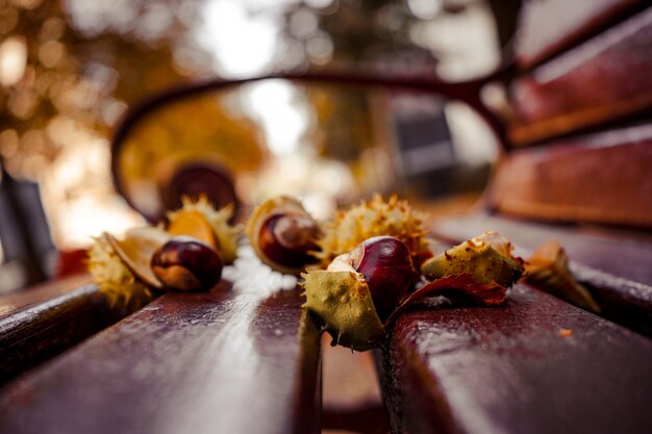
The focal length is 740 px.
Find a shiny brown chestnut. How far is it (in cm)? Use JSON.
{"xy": [384, 271], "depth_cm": 28.9}
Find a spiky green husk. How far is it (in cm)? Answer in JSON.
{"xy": [373, 226], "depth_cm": 34.1}
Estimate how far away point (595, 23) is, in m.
0.50
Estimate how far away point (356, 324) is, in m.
0.28
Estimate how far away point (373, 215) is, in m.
0.34
